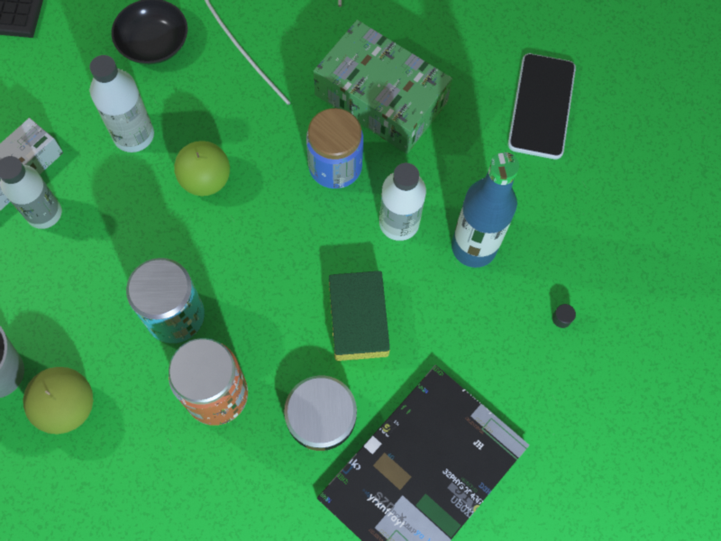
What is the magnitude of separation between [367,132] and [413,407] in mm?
381

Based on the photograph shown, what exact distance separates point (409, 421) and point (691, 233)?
452mm

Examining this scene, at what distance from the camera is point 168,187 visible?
1175 millimetres

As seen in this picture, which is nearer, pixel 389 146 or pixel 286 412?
pixel 286 412

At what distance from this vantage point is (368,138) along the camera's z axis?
120.6 centimetres

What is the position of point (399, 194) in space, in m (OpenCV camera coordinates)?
(0.046, -0.090, 1.049)

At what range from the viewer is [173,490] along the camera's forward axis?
1042mm

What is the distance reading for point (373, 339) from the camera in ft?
3.527

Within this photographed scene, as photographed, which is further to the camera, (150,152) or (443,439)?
(150,152)

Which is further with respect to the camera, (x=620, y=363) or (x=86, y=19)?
(x=86, y=19)

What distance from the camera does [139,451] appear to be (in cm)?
105.7

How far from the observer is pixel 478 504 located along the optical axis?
1.029m

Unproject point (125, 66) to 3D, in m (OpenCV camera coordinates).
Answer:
(-0.326, -0.283, 1.237)

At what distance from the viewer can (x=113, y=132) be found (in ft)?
3.770

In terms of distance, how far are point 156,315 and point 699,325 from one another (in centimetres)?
66.9

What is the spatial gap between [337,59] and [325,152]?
15.9 cm

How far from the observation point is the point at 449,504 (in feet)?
3.374
